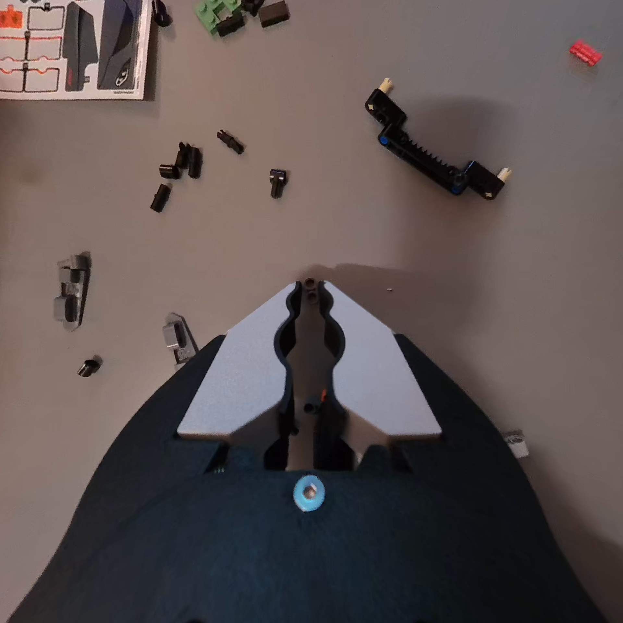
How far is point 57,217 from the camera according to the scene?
161 millimetres

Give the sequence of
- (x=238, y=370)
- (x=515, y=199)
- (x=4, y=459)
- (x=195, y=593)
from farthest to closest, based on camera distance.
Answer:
(x=4, y=459)
(x=515, y=199)
(x=238, y=370)
(x=195, y=593)

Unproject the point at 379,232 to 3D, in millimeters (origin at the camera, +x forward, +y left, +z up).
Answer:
(151, -39, 46)

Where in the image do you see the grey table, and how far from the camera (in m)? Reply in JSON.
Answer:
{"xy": [337, 219], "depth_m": 0.152}

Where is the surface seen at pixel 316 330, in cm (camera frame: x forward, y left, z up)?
(15.5, -0.3, -1.1)

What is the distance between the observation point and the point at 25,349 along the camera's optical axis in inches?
6.50

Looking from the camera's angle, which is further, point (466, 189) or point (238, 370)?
point (466, 189)

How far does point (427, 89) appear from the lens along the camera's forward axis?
14.7 centimetres

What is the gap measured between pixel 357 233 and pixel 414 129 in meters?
0.066

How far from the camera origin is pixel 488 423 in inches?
2.56

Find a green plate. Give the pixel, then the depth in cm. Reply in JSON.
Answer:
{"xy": [215, 13], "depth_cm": 15.1}

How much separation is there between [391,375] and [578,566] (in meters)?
0.194

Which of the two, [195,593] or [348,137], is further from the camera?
[348,137]

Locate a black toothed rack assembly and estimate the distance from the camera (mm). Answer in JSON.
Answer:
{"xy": [420, 159], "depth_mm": 141}

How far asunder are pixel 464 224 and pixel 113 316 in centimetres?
21.6

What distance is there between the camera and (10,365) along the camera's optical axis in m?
0.166

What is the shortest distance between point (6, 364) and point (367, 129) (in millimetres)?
265

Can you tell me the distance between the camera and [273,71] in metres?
0.151

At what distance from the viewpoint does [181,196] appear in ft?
0.514

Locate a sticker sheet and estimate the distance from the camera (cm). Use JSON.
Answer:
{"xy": [74, 47], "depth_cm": 15.5}

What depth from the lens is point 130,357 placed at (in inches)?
6.37
